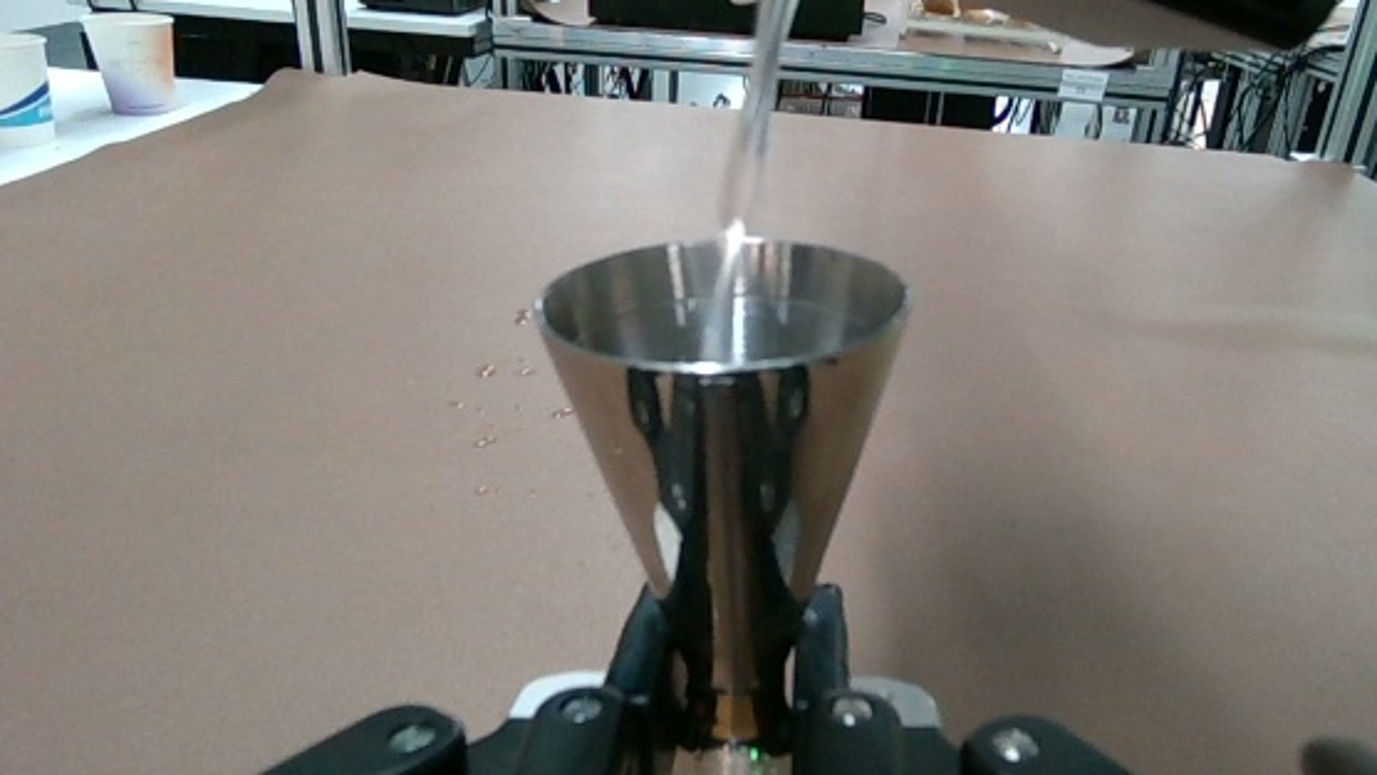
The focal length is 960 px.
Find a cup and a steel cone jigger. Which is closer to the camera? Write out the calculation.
Cup: pixel (134, 50), depth: about 90.8 cm
Steel cone jigger: pixel (724, 397), depth: about 10.1 cm
Depths: 10.1 < 90.8
Closer to the camera: steel cone jigger
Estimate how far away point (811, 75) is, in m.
1.67
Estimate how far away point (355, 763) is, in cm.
10.6
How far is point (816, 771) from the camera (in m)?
0.10
